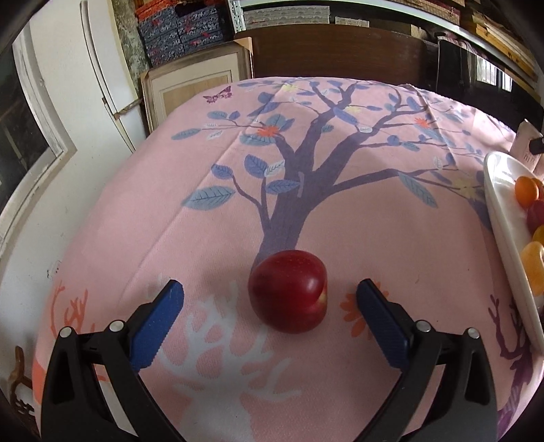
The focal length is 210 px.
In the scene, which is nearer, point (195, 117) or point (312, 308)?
point (312, 308)

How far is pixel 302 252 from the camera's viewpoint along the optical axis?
0.097m

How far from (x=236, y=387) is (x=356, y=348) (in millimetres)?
66

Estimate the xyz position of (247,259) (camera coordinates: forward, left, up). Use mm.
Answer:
(130, 15, -24)

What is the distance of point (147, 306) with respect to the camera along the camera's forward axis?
3.11 inches

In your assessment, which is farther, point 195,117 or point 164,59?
point 164,59

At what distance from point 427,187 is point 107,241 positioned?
292 millimetres

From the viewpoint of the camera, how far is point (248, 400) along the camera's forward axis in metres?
0.078

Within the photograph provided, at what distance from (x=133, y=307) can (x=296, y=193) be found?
14.5 centimetres

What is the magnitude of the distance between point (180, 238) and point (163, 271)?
0.028 metres

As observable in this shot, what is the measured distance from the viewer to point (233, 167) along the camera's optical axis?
0.188m

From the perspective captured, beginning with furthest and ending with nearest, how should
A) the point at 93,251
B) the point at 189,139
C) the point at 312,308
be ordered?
1. the point at 189,139
2. the point at 93,251
3. the point at 312,308

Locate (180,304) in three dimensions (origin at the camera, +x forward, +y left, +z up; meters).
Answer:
(0.105, 0.052, -0.047)

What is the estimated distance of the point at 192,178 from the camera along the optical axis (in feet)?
0.607

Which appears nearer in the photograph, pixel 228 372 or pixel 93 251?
pixel 228 372

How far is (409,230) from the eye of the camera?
12.5 centimetres

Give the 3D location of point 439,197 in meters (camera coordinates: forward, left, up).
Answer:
(0.140, -0.146, 0.021)

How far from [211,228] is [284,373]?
107 millimetres

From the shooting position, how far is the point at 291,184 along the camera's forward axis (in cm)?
16.6

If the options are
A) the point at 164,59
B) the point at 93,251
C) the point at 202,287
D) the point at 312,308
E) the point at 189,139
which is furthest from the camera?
the point at 164,59

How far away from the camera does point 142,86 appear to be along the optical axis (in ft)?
2.753

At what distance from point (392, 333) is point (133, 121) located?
1365 mm

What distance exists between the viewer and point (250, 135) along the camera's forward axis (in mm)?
223
